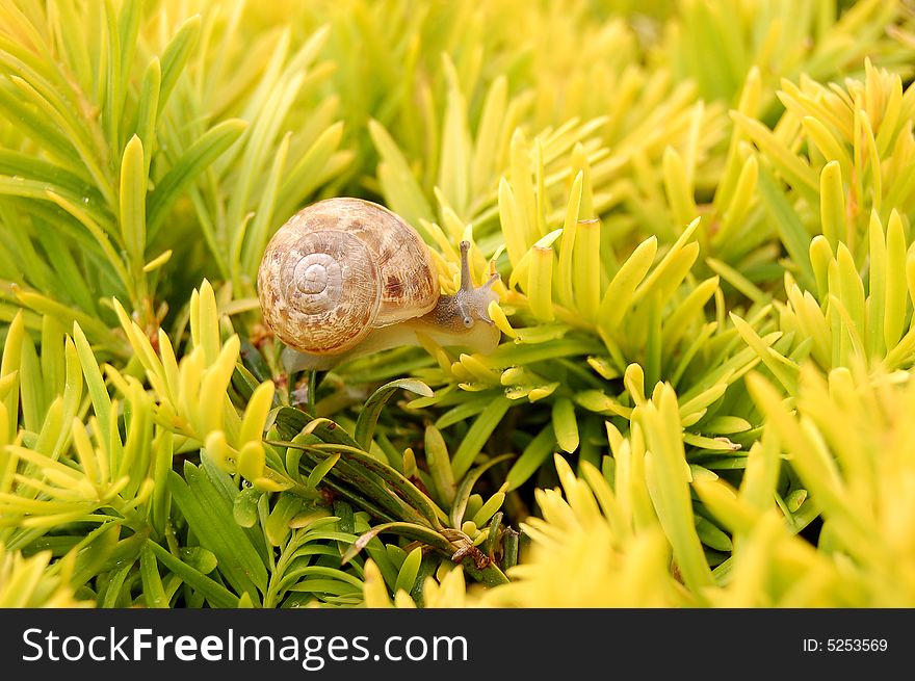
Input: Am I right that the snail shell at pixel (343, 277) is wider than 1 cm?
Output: Yes
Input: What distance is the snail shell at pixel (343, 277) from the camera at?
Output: Roughly 18.2 cm.
